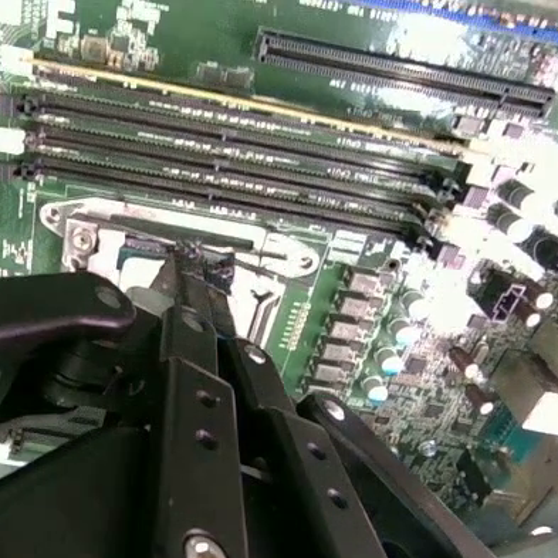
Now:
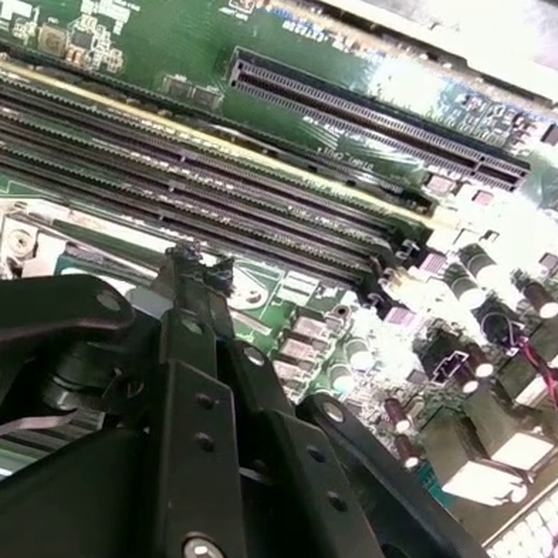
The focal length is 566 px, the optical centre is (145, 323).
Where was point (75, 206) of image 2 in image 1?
[129, 200]
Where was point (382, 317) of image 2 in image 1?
[434, 258]
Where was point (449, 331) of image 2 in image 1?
[501, 270]
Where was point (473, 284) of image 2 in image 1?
[518, 216]
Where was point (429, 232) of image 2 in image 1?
[467, 169]
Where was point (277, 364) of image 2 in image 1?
[338, 326]
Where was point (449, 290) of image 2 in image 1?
[495, 228]
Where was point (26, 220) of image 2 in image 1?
[85, 219]
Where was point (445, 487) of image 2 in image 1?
[525, 425]
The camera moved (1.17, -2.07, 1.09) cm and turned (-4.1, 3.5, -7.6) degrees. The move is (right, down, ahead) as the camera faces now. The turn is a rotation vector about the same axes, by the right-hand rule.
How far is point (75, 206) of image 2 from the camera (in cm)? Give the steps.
Match in image 1: (129, 200)
Lens distortion: small
With the camera's turn undone = (129, 200) rotated by (4.1, -3.5, 7.6) degrees = (113, 153)
Shift in y = 153 − 206 = -53 px
Pixels from centre = 153 − 323 = -170 px
Depth = (focal length × move down − pixels from centre × move ahead) ÷ shift = (566 × (-2.07) − (-170) × 1.09) ÷ (-53) = (-1171.62 − (-185.3)) ÷ (-53) = -986.32 ÷ (-53) = 18.6 cm
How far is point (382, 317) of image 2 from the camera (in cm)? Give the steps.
Match in image 1: (434, 258)
Lens distortion: small
With the camera's turn undone = (434, 258) rotated by (4.1, -3.5, 7.6) degrees = (402, 255)
Shift in y = 255 − 317 = -62 px
Pixels from centre = 255 − 323 = -68 px
Depth = (focal length × move down − pixels from centre × move ahead) ÷ shift = (566 × (-2.07) − (-68) × 1.09) ÷ (-62) = (-1171.62 − (-74.12)) ÷ (-62) = -1097.5 ÷ (-62) = 17.7 cm
